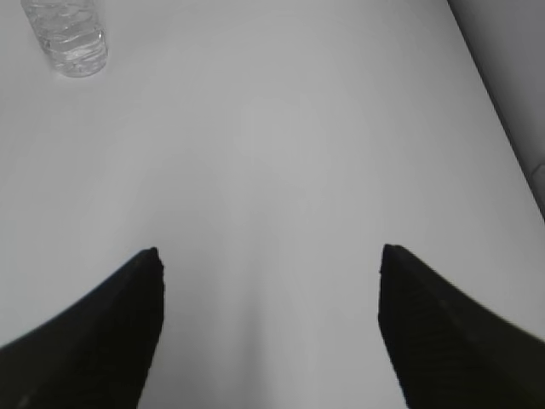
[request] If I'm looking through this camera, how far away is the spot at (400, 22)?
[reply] approx. 609 millimeters
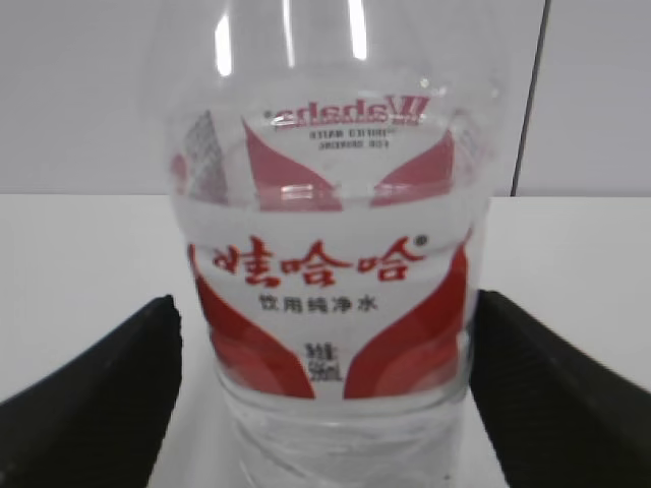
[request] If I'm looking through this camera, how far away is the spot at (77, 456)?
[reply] approx. 75 millimeters
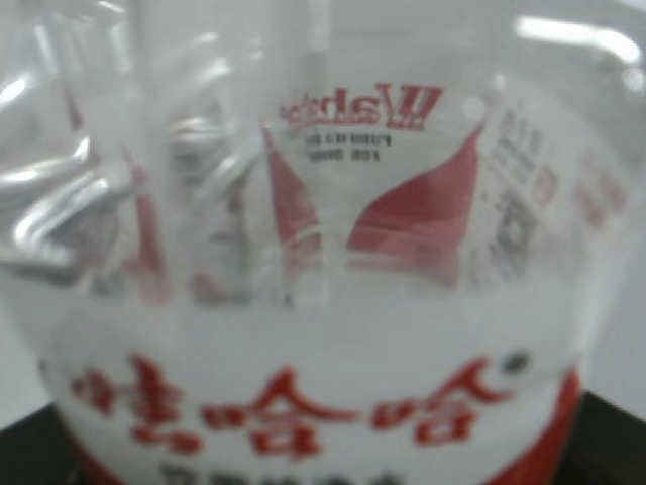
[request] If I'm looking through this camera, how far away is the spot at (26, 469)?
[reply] approx. 58 millimeters
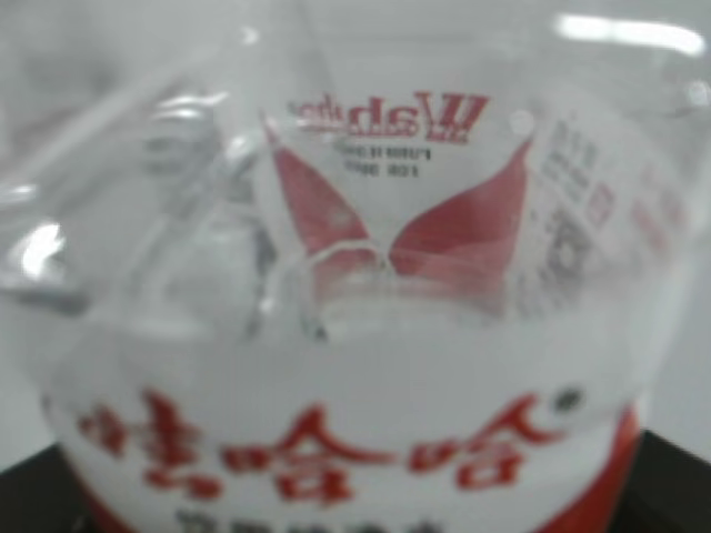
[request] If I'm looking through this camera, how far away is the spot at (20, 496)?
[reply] approx. 63 millimeters
